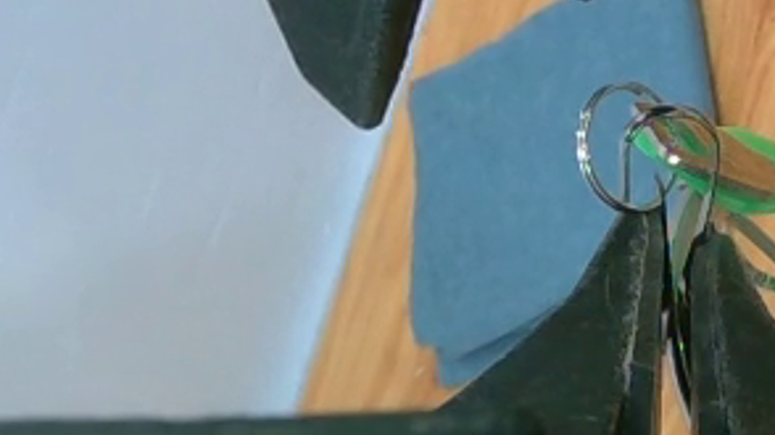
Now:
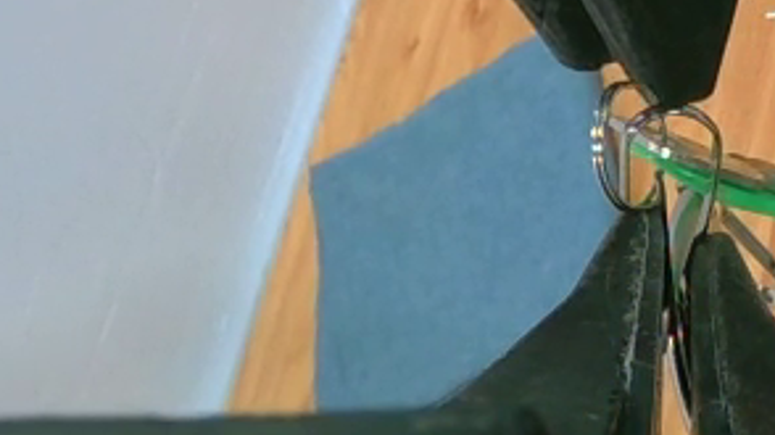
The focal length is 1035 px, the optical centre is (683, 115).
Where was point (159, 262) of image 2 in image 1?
[265, 170]
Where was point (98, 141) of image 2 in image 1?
[207, 51]
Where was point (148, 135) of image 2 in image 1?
[254, 47]
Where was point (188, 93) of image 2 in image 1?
hidden
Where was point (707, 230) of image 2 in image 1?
on the gripper
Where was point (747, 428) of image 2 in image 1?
on the gripper
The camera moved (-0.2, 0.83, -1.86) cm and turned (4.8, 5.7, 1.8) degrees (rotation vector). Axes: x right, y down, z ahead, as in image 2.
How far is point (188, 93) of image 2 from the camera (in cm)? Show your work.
In image 1: hidden, so can't triangulate
Depth by eye ~ 74.4 cm
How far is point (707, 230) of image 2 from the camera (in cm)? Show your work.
In image 1: it moves with the camera, so can't triangulate
Depth by eye ~ 13.3 cm
